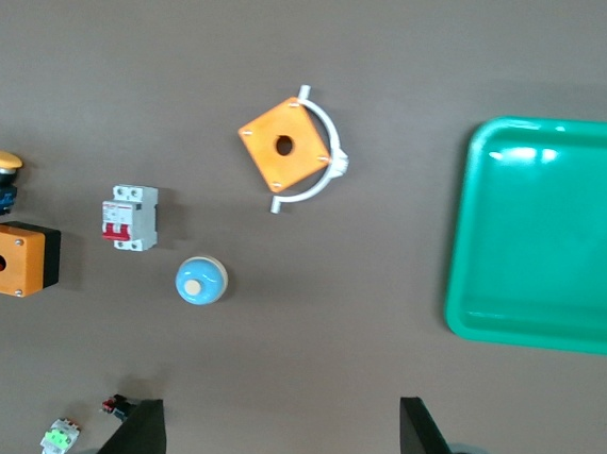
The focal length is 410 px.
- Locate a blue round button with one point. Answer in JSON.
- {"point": [201, 282]}
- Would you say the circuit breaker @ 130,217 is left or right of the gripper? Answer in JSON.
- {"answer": "left"}
